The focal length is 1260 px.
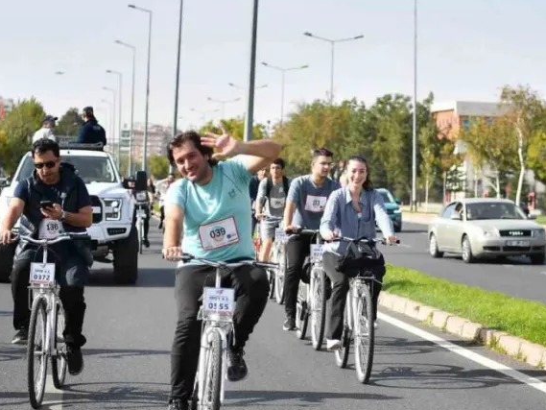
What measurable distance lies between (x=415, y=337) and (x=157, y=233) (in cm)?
2891

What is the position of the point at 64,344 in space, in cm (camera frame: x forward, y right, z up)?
(878, -144, -96)

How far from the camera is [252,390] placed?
899 centimetres

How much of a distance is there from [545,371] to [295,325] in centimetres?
348

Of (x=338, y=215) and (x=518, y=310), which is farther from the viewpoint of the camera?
(x=518, y=310)

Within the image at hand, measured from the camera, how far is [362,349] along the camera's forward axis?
9.52m

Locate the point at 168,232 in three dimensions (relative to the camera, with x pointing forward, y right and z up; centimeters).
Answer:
(690, -57, -15)

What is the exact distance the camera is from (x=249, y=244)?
705 centimetres

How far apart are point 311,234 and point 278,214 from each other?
288 cm

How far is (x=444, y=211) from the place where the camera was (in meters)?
30.4

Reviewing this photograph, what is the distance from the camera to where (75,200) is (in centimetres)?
893

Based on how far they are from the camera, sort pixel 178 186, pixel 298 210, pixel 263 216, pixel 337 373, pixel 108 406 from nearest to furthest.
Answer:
pixel 178 186 → pixel 108 406 → pixel 337 373 → pixel 298 210 → pixel 263 216

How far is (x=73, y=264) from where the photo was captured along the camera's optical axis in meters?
8.81

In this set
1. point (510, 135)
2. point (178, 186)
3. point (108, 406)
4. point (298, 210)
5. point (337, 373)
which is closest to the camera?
point (178, 186)

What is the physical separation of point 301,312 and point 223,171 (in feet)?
19.2

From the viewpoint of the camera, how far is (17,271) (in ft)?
29.4

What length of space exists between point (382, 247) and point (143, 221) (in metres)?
6.38

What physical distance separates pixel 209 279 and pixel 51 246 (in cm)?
210

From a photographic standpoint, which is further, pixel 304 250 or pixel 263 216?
pixel 263 216

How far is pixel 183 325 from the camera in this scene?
6.98 meters

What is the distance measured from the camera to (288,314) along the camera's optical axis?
1310 centimetres

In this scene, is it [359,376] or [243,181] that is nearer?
[243,181]

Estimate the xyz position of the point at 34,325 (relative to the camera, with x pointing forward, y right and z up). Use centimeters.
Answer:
(817, -153, -77)
